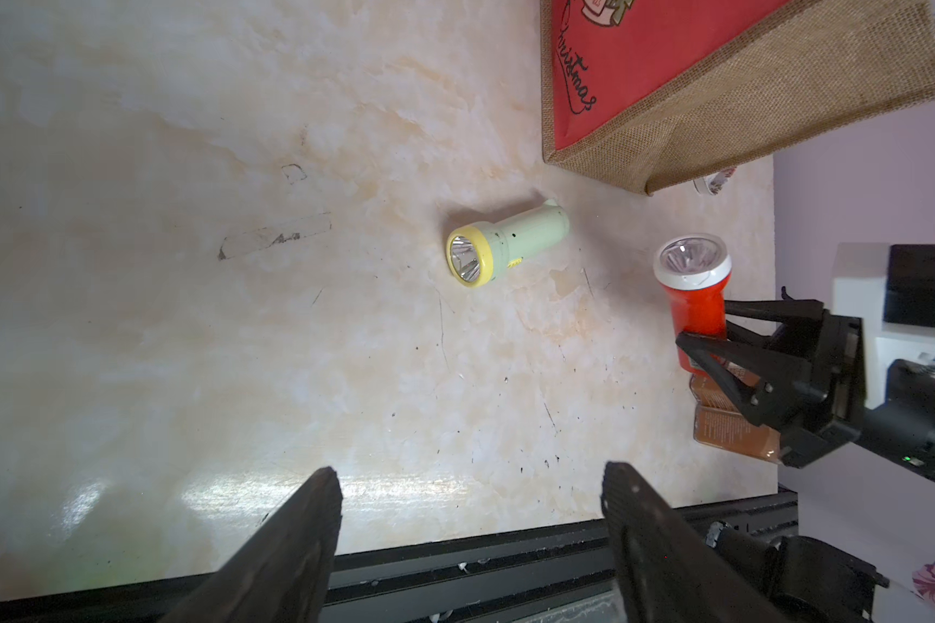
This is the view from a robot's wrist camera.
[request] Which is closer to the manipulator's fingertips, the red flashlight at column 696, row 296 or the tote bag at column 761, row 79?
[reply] Nearer: the red flashlight
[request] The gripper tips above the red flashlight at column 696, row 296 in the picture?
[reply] No
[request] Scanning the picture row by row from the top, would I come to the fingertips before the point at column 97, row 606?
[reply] Yes
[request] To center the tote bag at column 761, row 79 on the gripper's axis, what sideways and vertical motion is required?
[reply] Right by 23.5 cm and up by 9.4 cm
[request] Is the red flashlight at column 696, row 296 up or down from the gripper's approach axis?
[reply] Down
